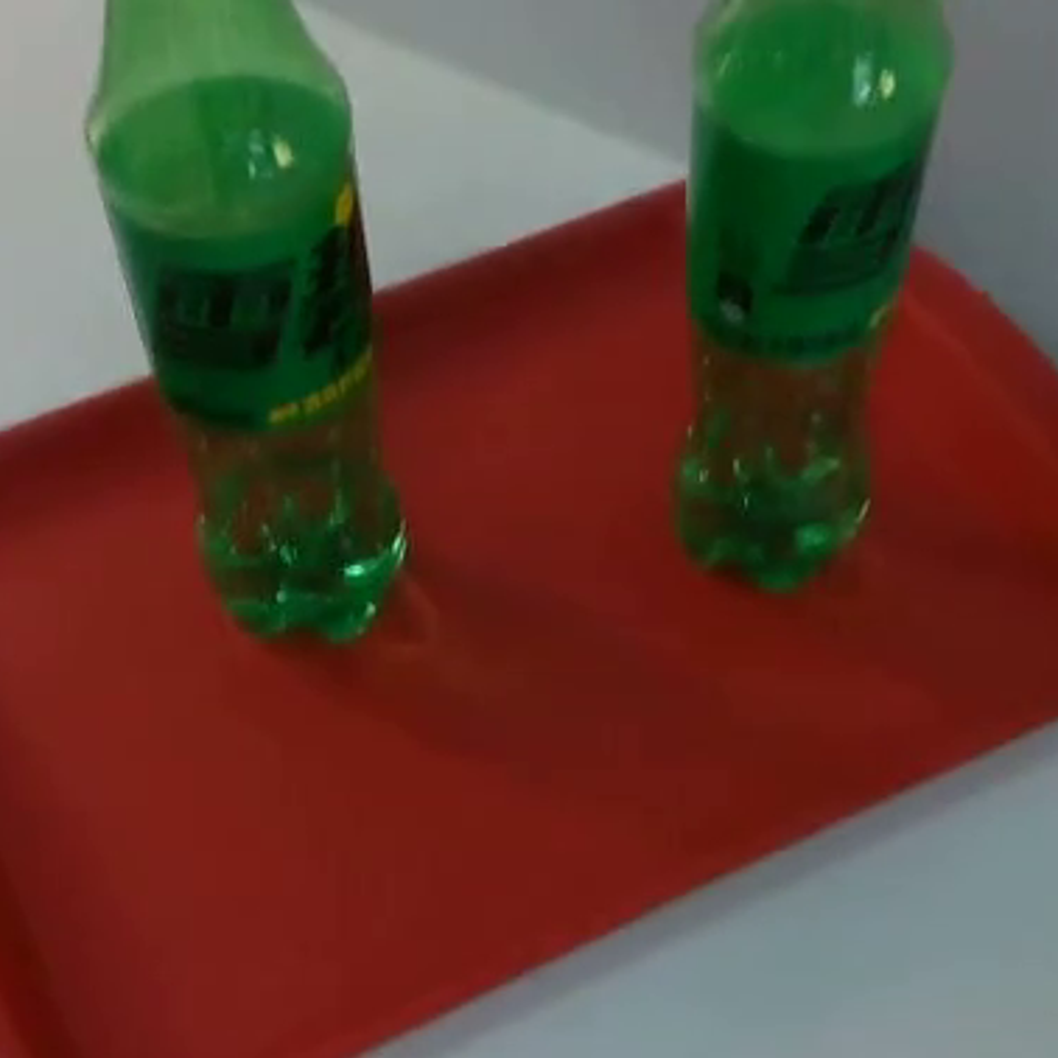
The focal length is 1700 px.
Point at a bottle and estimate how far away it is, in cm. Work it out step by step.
Position in the image: (222, 110)
Edges: (140, 331), (371, 302)
Apparent size = √((371 - 140)² + (331 - 302)²) = 233 px
True size ≈ 5.7 cm
Distance = focal length × true size / apparent size = 1700 × 5.7 / 233 = 41.6 cm
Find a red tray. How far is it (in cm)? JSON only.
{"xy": [180, 860], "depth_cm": 47.5}
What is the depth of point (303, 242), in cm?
39.8
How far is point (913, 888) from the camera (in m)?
0.463
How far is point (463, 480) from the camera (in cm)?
55.5
